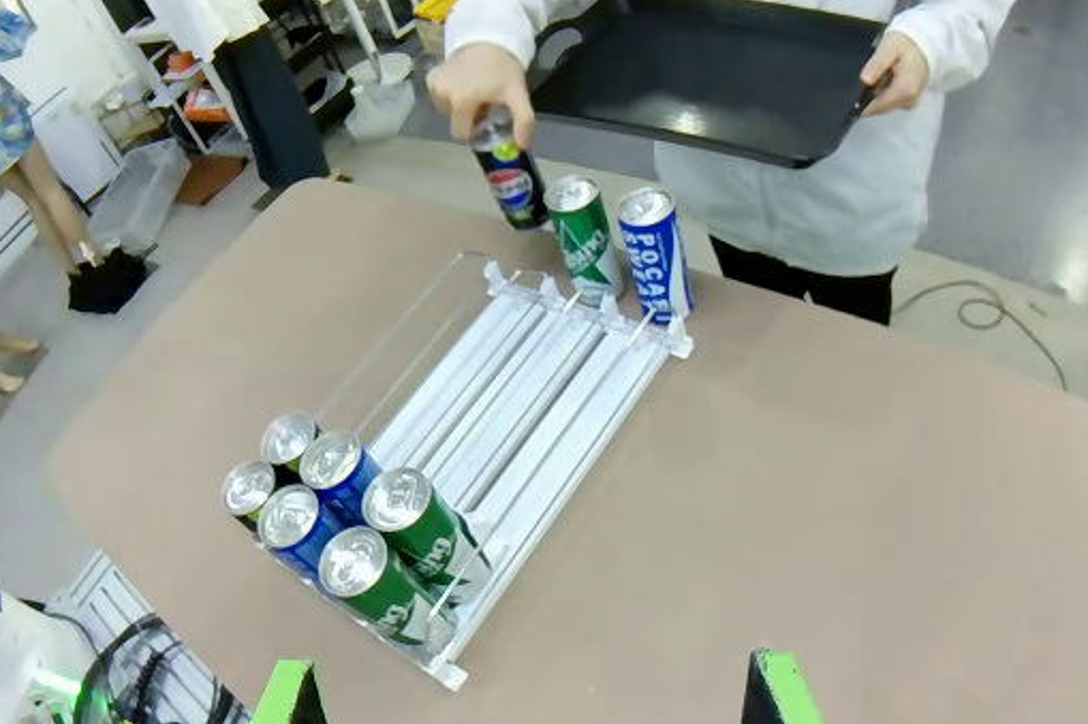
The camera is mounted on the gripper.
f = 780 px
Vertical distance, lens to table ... 55.4 cm
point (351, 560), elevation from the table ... 14.5 cm
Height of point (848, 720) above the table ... 0.0 cm
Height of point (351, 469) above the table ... 14.2 cm
